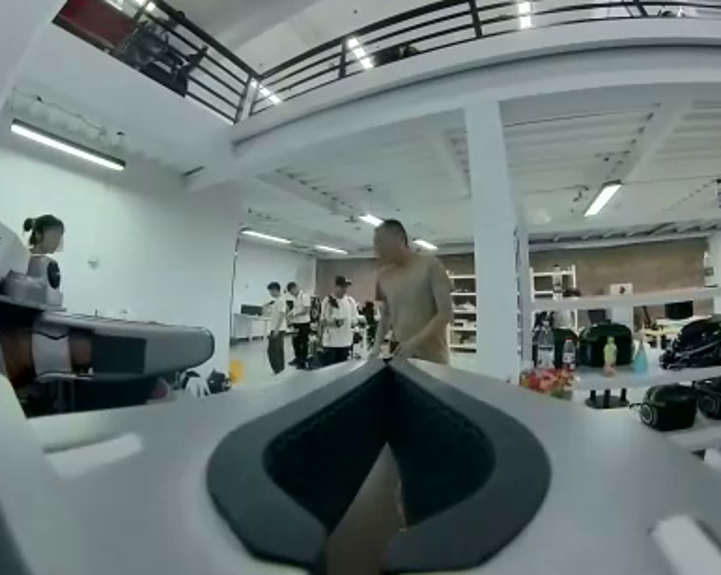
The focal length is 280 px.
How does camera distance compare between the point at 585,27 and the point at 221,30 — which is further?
the point at 221,30

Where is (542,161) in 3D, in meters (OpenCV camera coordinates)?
(1.840, -1.223, 2.294)

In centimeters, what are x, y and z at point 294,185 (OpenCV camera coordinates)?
(-83.8, -122.5, 328.8)

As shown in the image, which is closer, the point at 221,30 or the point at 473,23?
the point at 473,23

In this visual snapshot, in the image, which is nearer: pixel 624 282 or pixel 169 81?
pixel 169 81

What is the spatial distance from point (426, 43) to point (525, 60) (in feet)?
3.347

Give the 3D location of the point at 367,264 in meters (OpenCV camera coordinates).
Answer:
(0.127, -0.468, 5.723)

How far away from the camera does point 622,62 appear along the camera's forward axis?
2.723 ft

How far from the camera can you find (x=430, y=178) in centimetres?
300.2

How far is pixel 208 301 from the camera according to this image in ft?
12.546

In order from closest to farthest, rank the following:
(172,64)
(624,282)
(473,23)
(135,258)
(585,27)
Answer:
(585,27), (473,23), (172,64), (135,258), (624,282)

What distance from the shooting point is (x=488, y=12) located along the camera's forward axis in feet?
4.523

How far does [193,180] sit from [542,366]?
12.930 ft

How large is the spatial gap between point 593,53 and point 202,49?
3.637m

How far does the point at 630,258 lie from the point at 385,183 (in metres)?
4.874

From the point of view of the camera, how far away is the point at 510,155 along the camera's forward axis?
2282 mm

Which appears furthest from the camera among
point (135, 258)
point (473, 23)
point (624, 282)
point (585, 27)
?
point (624, 282)

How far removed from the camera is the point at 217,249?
3857 millimetres

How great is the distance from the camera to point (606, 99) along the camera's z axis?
3.326 ft

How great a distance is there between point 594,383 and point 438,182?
2659 millimetres

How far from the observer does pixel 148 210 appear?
294.0 cm

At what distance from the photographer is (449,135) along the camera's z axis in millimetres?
2057

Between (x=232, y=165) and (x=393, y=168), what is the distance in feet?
5.424
